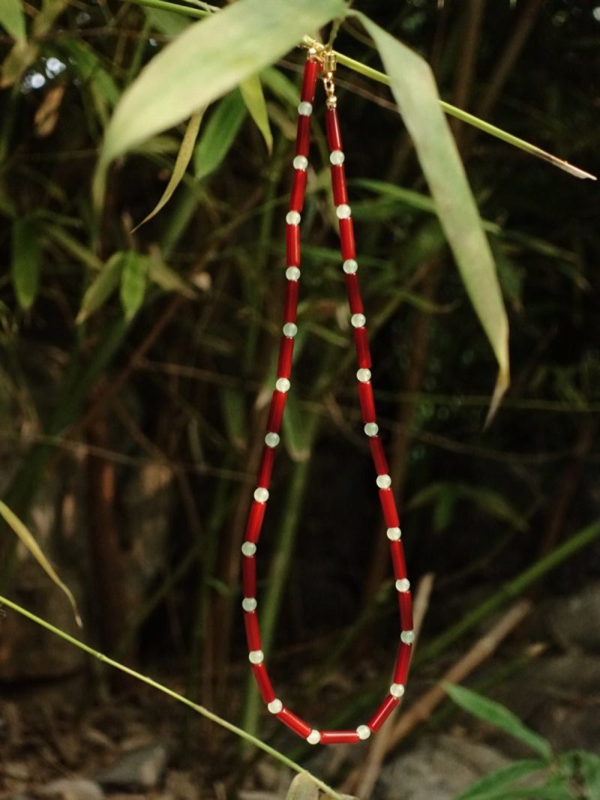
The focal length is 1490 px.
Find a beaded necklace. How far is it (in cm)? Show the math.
Pixel: (367, 407)
Edge pixels: (313, 47), (328, 743)
Apparent size = sqrt((328 - 313)^2 + (743 - 47)^2) = 696 px
Real size ≈ 22.7 cm
Distance = focal length * real size / apparent size = 1490 * 22.7 / 696 = 48.6 cm
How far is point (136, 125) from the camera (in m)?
0.319
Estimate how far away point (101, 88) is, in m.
0.606
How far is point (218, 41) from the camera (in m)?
0.345
